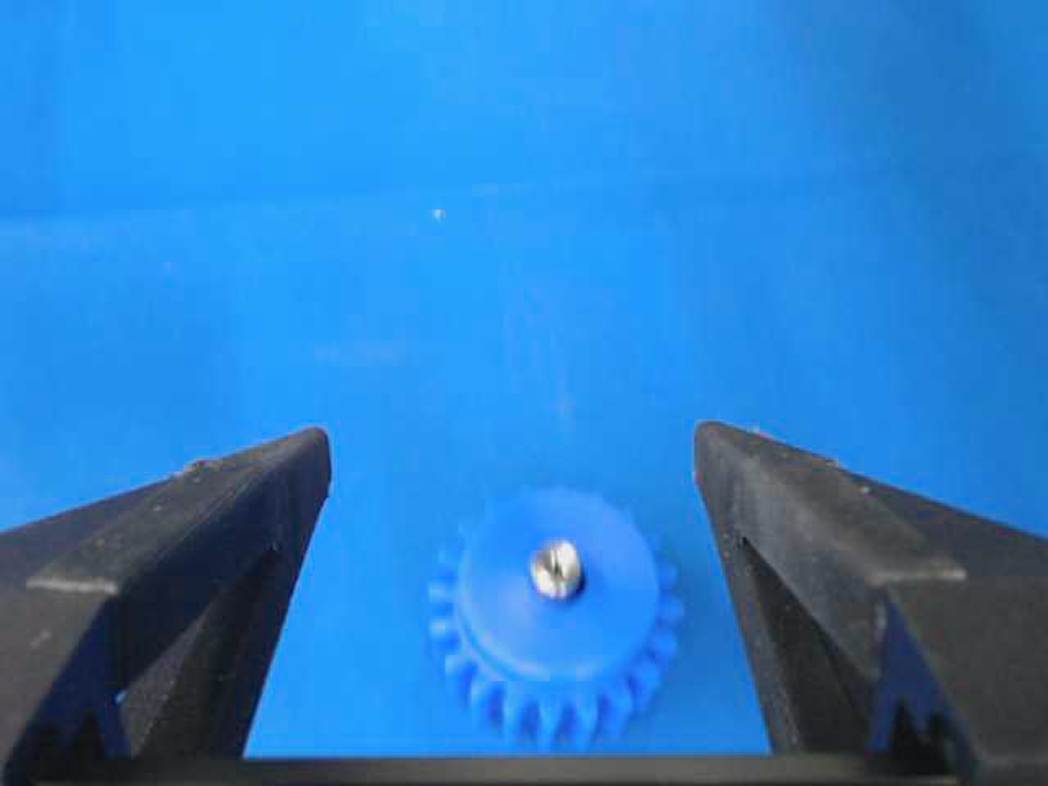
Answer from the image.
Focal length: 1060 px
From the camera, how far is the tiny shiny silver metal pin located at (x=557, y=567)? 24.9 cm.
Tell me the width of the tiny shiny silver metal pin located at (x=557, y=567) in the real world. 1.2 cm.
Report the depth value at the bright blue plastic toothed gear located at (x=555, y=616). 24.8 cm.
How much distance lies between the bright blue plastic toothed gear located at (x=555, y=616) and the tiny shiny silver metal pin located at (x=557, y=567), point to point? 1.1 cm.
